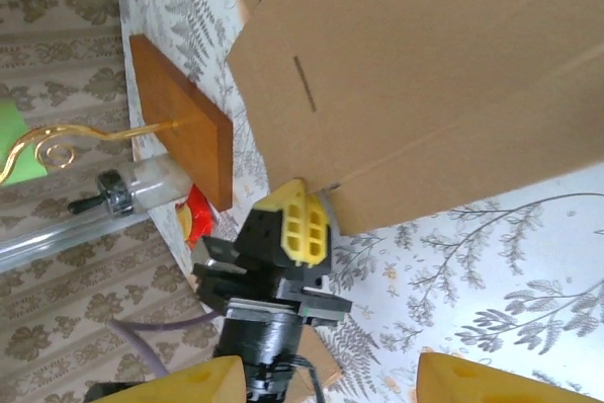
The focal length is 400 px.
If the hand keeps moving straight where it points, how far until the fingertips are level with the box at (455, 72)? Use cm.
Looks like 11.8 centimetres.
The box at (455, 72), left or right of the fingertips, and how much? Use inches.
2.3 inches to the right, roughly.
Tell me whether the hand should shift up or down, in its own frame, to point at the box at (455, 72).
It's up in the gripper's frame.
